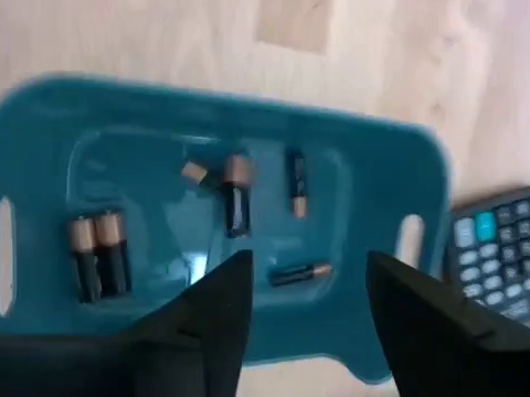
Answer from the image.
With respect to the gripper tips, the lateral displacement of the small battery at (112, 251) is 4.0 inches left.
The sideways and vertical offset from the gripper's axis to the tray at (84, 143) is 4.6 inches left and 0.7 inches up.
Distance from the fingertips to the shorter dark battery at (295, 275): 5.5 inches.
In the gripper's forward direction, the gap from the tips to the small battery at (112, 251) measures 3.1 inches.
Only counting the approach direction, the tray is forward of the fingertip plane by 3.7 inches.
